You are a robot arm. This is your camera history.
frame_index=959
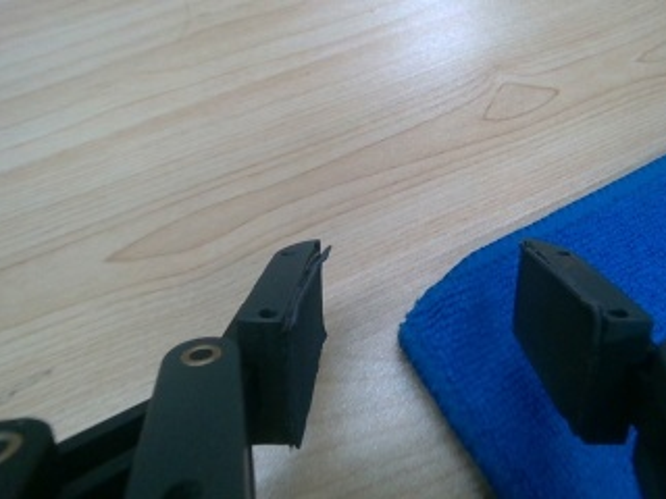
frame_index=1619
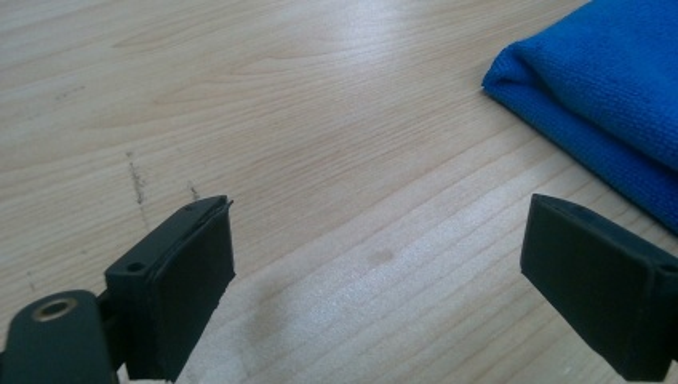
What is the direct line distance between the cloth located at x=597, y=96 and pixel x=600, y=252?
Approximately 93 millimetres.

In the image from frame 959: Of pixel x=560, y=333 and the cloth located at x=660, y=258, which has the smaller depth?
Pixel x=560, y=333 is in front.

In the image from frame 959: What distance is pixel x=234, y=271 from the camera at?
I'd say 131 millimetres.

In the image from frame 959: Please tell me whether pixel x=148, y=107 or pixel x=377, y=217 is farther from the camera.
Pixel x=148, y=107, by depth.

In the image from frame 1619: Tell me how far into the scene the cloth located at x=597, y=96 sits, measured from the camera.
About 134 millimetres.

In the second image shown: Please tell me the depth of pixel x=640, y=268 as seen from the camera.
62 millimetres or so.

